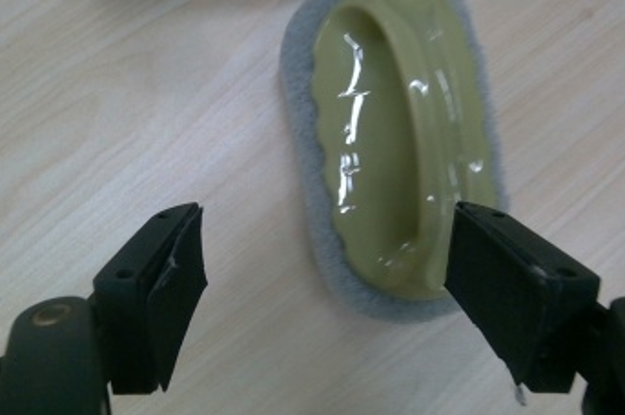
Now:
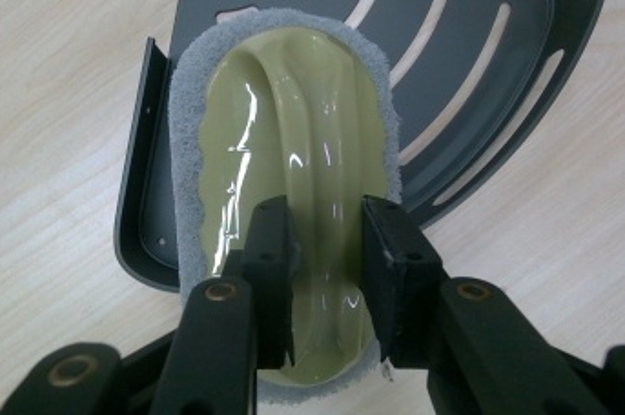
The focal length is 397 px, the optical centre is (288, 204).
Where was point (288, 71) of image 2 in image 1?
moved
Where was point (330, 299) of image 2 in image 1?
moved
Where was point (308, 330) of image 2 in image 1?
moved
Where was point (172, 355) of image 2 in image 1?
on the gripper
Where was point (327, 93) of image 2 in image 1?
moved
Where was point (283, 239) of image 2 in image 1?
on the gripper
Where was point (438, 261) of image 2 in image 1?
on the gripper
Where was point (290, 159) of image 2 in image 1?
moved
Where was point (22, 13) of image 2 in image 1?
out of view
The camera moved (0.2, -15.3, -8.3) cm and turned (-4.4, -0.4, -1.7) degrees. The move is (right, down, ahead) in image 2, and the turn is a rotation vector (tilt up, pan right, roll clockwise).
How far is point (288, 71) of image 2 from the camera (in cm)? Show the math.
Same point in image 1: it moved, so can't triangulate
Depth by eye ~ 9.3 cm
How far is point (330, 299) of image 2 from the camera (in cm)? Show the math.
Same point in image 1: it moved, so can't triangulate
Depth by eye ~ 9.9 cm
